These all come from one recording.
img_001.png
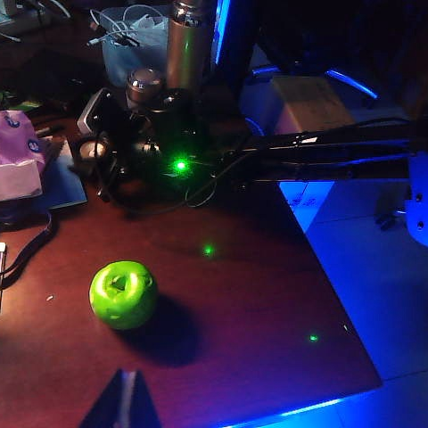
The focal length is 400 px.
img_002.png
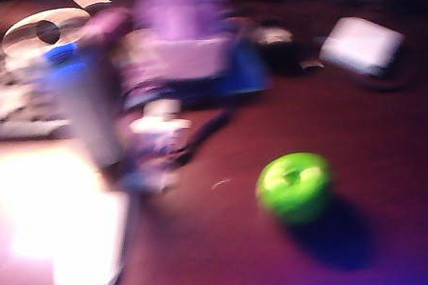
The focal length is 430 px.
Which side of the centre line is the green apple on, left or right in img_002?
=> right
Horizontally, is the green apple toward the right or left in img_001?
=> left
